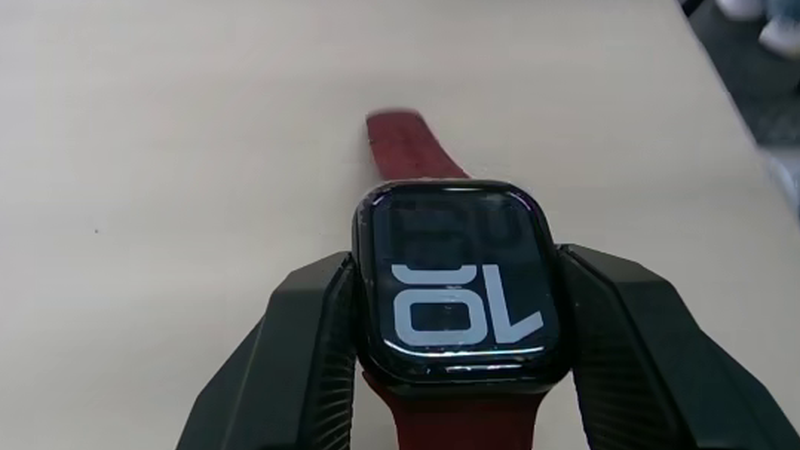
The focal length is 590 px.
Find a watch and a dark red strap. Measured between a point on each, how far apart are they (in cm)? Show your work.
Watch: at (463, 345), depth ≈ 8.5 cm
Dark red strap: at (463, 447), depth ≈ 8.8 cm
Gap in the image plane ≈ 1.6 cm
Depth gap = 8.8 - 8.5 = 0.3 cm
Total distance = sqrt(gap in the image plane^2 + depth gap^2) = sqrt(1.6^2 + 0.3^2) = 1.6 cm
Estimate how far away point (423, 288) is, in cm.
9.1
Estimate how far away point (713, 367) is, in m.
0.063
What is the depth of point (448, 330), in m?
0.086
